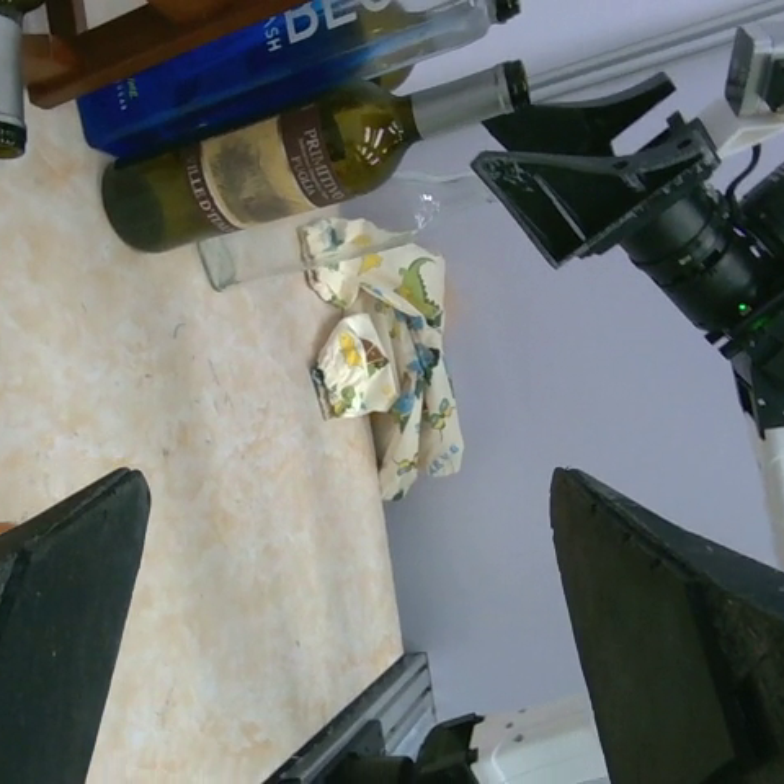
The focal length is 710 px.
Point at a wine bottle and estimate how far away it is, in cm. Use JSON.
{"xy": [307, 159], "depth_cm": 43.9}
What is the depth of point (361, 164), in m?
0.444
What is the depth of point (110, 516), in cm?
12.6
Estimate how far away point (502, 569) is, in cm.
93.8
